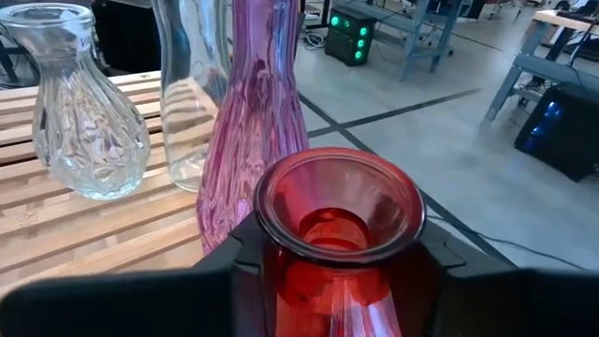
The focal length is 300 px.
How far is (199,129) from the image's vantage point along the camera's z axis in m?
0.21

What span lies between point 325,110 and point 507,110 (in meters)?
1.73

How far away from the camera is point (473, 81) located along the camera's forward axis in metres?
3.22

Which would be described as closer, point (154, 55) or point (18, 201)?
point (18, 201)

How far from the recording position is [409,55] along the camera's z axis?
299.0cm

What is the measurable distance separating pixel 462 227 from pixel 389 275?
1.77 meters

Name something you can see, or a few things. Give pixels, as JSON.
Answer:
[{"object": "red glass vase", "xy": [333, 244]}]

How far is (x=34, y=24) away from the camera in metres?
0.16

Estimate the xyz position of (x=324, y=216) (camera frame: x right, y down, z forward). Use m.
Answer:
(0.009, 0.017, 0.106)

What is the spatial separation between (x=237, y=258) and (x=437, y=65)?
3976mm

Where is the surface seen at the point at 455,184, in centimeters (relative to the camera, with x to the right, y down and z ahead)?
(97.9, 11.5, 187.8)

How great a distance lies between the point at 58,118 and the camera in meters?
0.18

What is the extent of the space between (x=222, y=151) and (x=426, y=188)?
1.86m

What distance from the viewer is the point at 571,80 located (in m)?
2.06

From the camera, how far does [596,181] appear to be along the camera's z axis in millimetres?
2058

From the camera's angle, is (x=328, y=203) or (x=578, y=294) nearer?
(x=578, y=294)

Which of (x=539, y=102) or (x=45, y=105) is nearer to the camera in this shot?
(x=45, y=105)

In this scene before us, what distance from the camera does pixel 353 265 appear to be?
0.07 m
